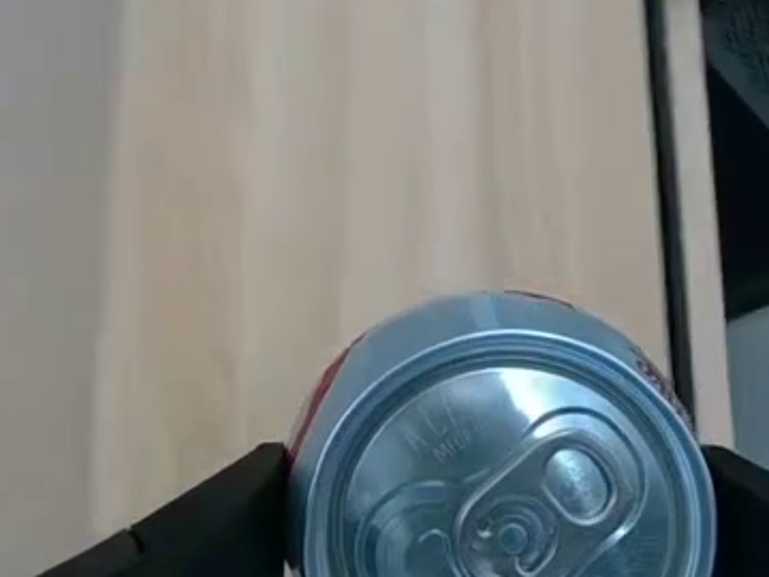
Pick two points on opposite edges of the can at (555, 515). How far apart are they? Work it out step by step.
True size ≈ 5.6 cm
Endpoints: (291, 515), (712, 515)
Size in the image = 712 - 291 = 421 px
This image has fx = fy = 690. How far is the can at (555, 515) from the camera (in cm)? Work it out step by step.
Distance = focal length × true size / size in the image = 690 × 5.6 / 421 = 9.2 cm
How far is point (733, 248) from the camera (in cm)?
76.0
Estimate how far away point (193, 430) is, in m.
0.225
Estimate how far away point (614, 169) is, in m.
0.267
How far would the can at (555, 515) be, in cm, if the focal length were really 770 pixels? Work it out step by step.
Distance = focal length × true size / size in the image = 770 × 5.6 / 421 = 10.2 cm
